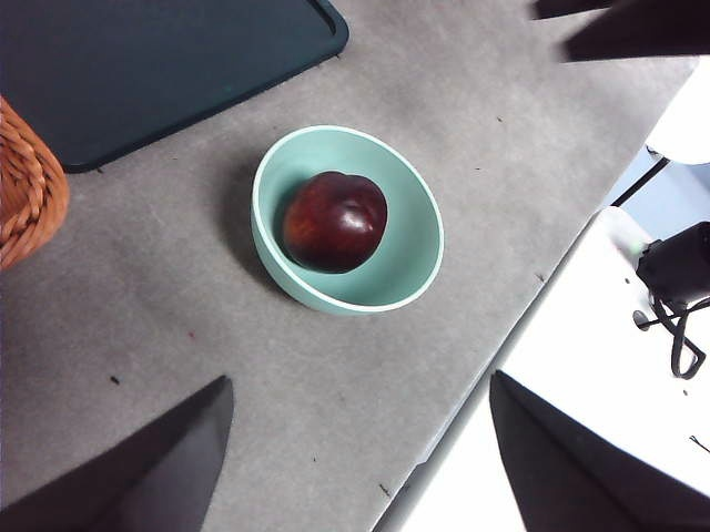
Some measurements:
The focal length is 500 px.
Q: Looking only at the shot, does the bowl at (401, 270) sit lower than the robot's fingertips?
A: no
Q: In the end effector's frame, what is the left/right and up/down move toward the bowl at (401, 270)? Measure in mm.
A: 23 mm right, 44 mm down
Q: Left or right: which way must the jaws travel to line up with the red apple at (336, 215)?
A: left
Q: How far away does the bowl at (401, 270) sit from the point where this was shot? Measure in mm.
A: 322 mm
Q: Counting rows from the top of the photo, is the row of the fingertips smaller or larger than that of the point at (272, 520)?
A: smaller
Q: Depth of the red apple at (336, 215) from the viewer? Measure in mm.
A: 286 mm
